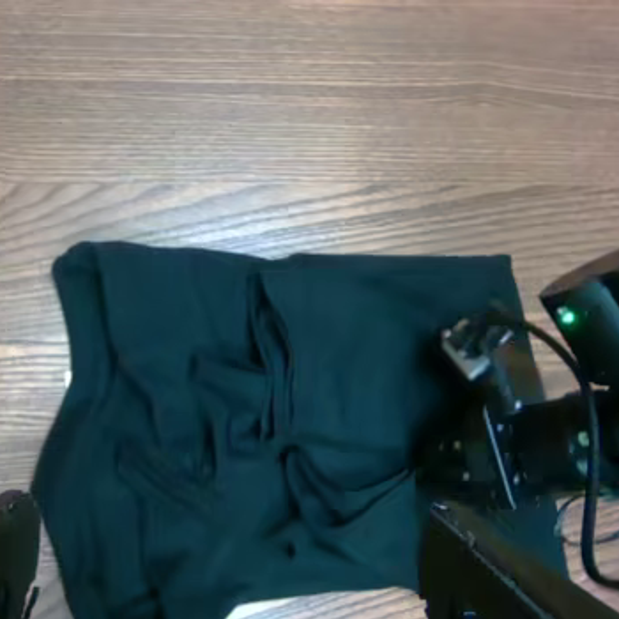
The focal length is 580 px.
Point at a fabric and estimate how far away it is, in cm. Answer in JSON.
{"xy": [260, 391], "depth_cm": 43.1}
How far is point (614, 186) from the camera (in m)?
0.55
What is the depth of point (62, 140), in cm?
45.2
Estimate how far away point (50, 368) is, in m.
0.42
